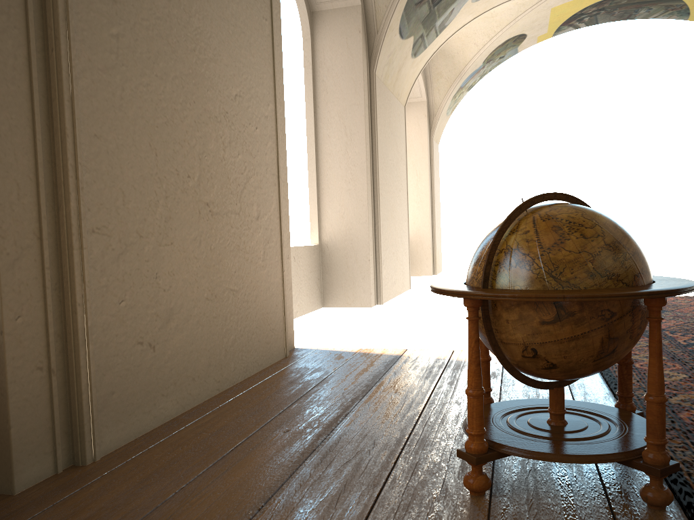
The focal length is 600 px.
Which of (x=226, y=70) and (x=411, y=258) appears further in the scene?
(x=411, y=258)

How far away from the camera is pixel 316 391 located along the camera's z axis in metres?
4.93

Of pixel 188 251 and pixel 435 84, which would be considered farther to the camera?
pixel 435 84

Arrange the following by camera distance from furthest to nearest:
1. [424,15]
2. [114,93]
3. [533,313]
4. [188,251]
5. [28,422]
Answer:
[424,15] > [188,251] > [114,93] > [28,422] > [533,313]

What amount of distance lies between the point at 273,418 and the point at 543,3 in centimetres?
1492

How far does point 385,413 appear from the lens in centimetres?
424

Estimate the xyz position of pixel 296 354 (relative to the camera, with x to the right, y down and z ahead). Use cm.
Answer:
(-55, 90, 653)

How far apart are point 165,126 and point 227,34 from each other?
4.72ft

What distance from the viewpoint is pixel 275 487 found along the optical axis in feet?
9.98

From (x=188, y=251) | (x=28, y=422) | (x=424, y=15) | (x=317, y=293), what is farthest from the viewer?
(x=424, y=15)

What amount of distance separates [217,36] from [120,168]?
1887mm

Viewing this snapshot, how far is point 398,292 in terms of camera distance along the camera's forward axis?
1263 centimetres

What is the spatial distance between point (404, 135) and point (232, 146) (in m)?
8.84

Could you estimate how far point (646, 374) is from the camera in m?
4.97

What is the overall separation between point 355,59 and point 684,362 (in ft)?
24.1

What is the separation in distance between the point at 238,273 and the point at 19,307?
2370mm

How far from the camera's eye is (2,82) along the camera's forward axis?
3033 millimetres

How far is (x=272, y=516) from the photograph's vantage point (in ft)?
8.93

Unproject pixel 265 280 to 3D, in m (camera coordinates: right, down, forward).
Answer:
(-0.81, 0.09, 5.93)

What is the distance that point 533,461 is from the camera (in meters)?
3.26

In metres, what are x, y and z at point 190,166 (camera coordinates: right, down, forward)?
(-1.20, -0.81, 4.60)

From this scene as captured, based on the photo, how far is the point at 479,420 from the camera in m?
2.84

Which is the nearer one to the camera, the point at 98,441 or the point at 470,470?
the point at 470,470
